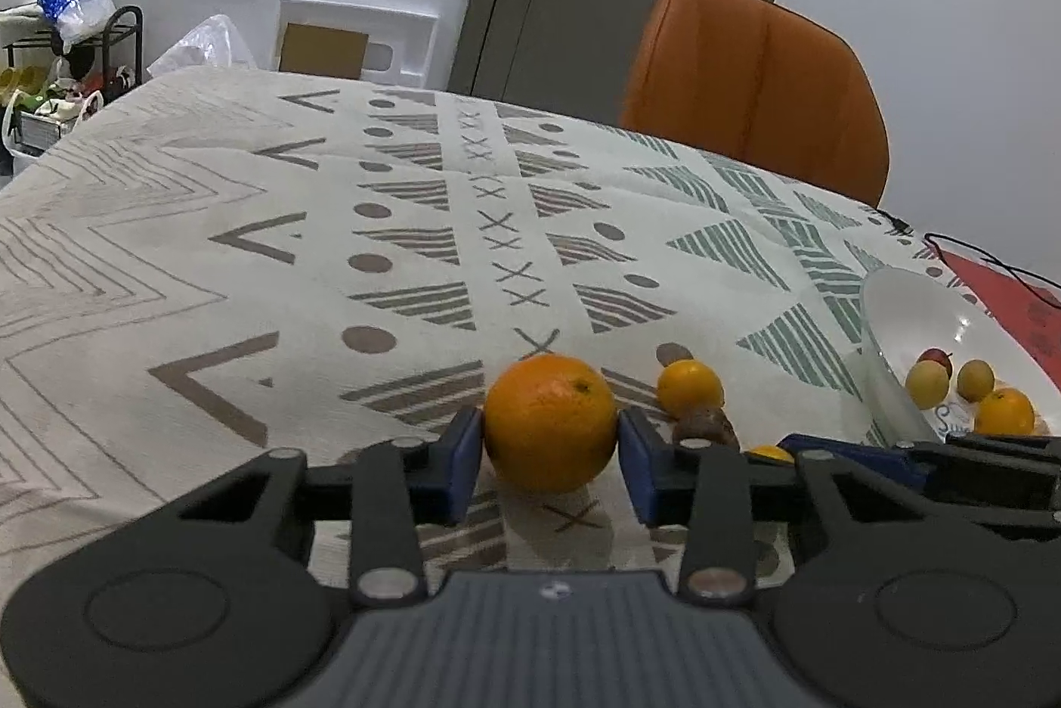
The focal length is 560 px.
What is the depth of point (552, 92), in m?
1.630
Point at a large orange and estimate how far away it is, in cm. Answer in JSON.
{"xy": [548, 413], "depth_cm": 14.2}
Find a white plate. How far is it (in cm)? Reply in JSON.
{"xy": [908, 314], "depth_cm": 30.0}
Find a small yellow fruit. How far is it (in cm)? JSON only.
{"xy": [926, 386], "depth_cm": 24.6}
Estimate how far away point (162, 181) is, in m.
0.231
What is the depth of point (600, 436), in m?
0.144
